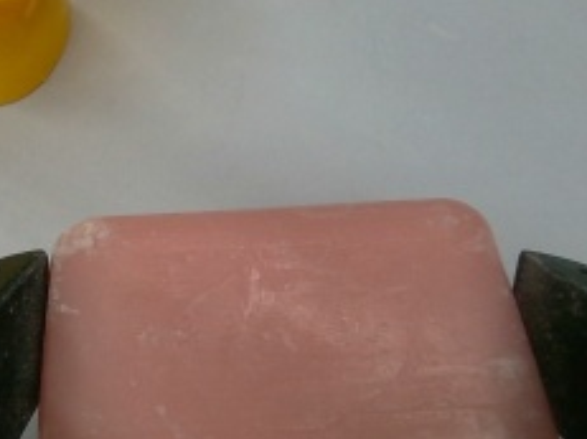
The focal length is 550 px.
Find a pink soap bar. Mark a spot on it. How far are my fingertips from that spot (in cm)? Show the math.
Where the fingertips would meet: at (276, 293), depth ≈ 11.2 cm
Pink soap bar: at (296, 394), depth ≈ 7.3 cm
Ahead = object depth - fingertip depth = 7.3 - 11.2 = -3.9 cm
Right of the fingertips ≈ 0.0 cm
Down from the fingertips ≈ 1.1 cm
Straight-line distance = √(ahead² + right² + down²) = √((-3.9)² + 0.0² + 1.1²) = 4.1 cm
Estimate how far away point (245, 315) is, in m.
0.078
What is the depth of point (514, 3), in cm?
15.9
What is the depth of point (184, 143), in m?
0.136
